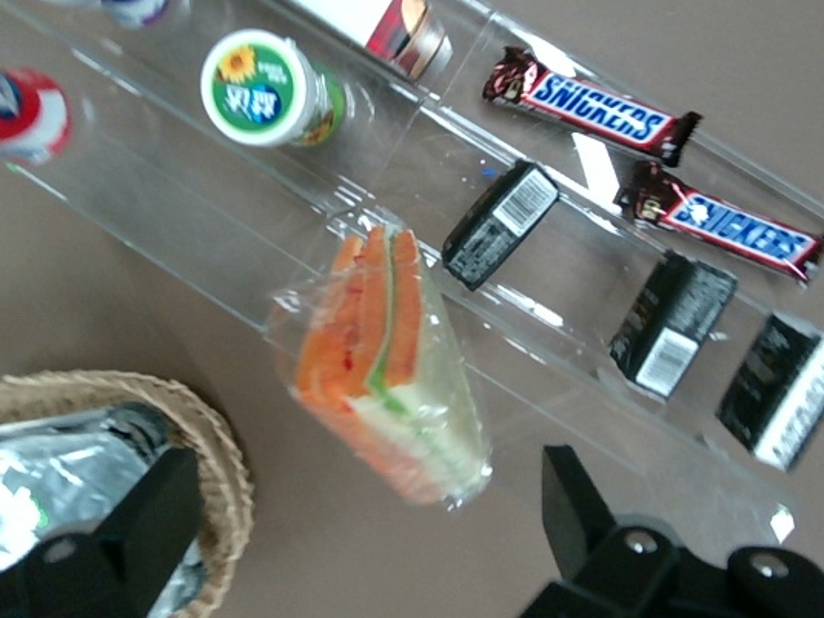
- Across, is the small black box at 681,301 bigger than 7.3 cm?
- no
- What is the length of the small black box at 681,301 at its widest or tallest, whichever is longer?
- about 7.1 cm
- Which sits further from the lens, the plastic-wrapped sandwich at 381,367 or the small black box at 681,301?
- the small black box
